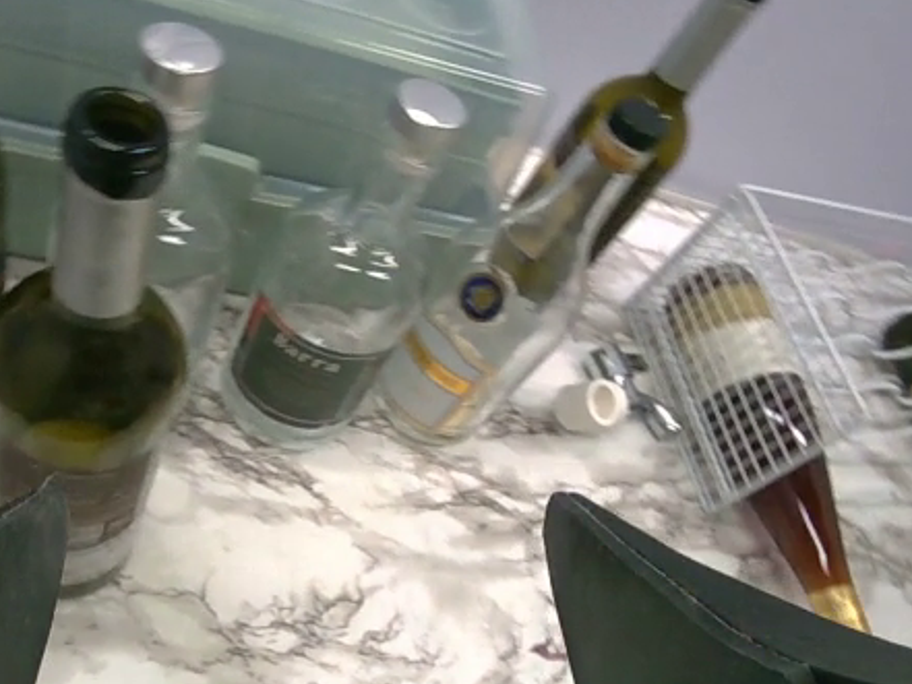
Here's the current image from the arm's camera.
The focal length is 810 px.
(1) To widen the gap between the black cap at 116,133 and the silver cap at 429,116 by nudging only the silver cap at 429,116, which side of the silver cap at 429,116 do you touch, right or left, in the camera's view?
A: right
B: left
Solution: B
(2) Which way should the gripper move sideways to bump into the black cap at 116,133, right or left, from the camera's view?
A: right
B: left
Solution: B
